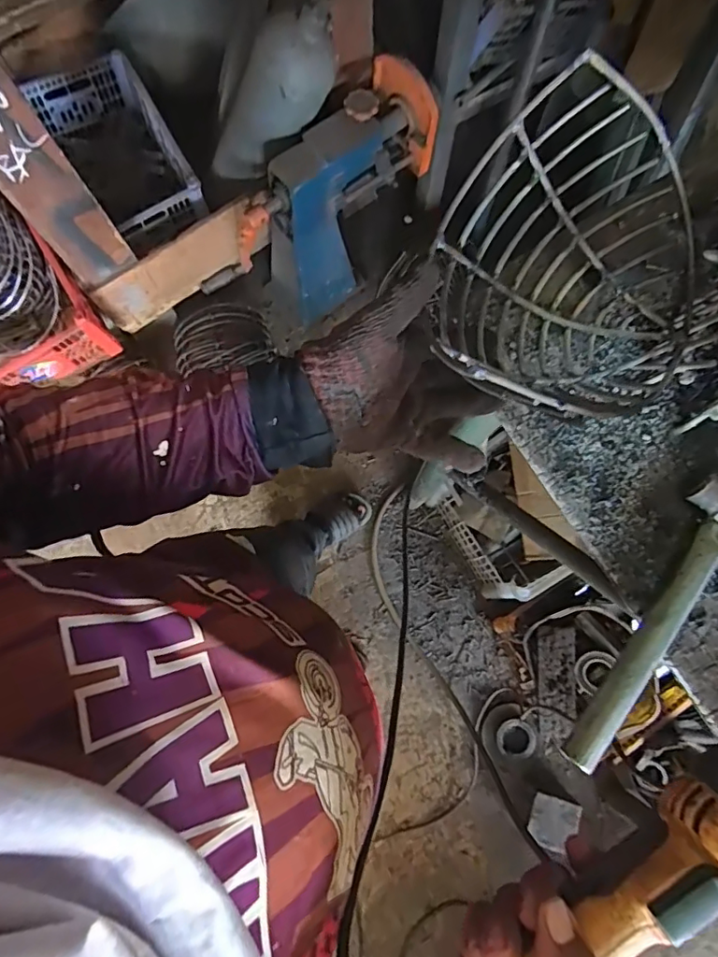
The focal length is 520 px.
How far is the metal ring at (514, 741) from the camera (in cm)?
119.3
